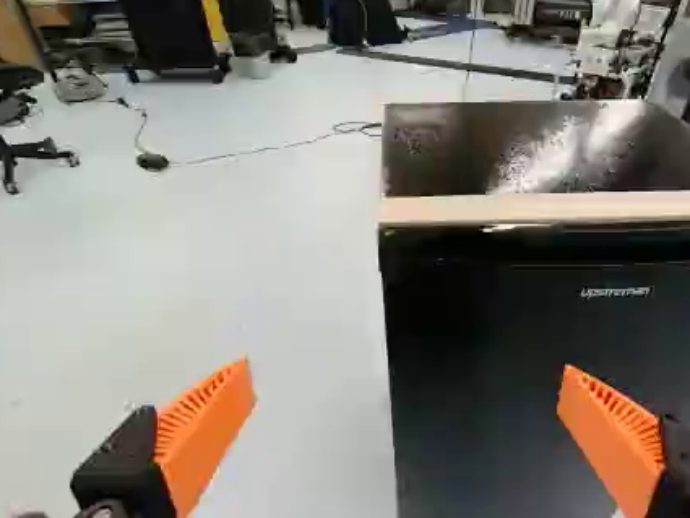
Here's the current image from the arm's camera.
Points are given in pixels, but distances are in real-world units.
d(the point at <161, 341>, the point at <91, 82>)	3.70 meters
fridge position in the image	<526, 369>
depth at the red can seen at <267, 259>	Red can not visible
